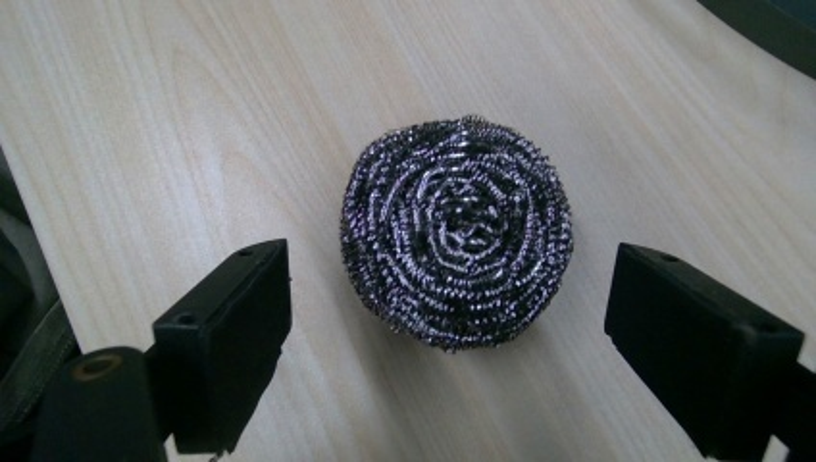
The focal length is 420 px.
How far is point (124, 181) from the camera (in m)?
0.142
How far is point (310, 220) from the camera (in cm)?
14.0
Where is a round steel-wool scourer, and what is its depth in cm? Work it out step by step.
Location: (457, 231)
Opposite edges: (343, 246), (569, 221)
Apparent size = √((569 − 343)² + (246 − 221)²) = 227 px
True size ≈ 5.6 cm
Depth = focal length × true size ÷ apparent size = 420 × 5.6 ÷ 227 = 10.4 cm
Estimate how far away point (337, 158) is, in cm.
14.3
